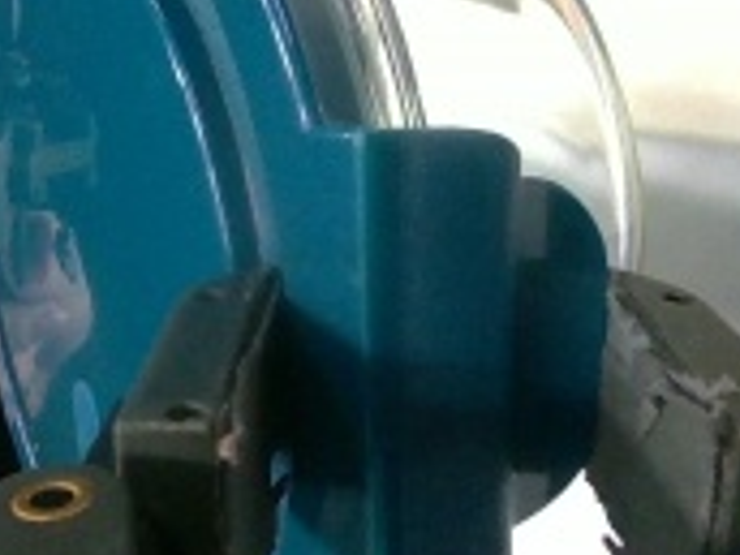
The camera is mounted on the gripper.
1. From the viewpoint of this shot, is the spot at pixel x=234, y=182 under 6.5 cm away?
no
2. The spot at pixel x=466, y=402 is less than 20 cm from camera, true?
yes
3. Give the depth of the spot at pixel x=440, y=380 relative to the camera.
9.1 cm
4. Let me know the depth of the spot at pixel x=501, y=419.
9.3 cm
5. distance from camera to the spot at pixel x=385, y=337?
8.9 cm
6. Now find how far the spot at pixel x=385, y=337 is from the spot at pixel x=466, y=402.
1.1 cm
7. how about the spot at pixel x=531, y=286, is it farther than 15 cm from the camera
no
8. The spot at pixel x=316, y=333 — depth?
9.5 cm
